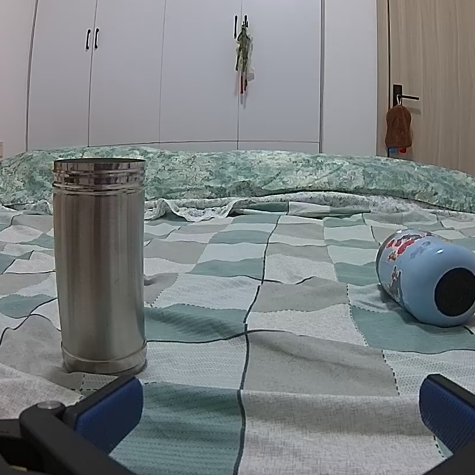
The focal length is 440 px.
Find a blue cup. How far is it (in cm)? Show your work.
Position in the image: (430, 277)
Edges: (413, 316), (445, 240)
Apparent size = √((445 − 413)² + (316 − 240)²) = 82 px
Actual size ≈ 7.5 cm
Depth = focal length × actual size ÷ apparent size = 440 × 7.5 ÷ 82 = 40.2 cm
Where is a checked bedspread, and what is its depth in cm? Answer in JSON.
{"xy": [301, 348], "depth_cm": 30.8}
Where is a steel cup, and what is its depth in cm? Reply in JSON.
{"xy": [99, 266], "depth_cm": 26.1}
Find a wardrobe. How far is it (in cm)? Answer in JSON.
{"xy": [180, 16], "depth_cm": 206.0}
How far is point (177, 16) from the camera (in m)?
2.058
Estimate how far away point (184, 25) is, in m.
2.073
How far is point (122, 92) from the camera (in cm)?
215.7
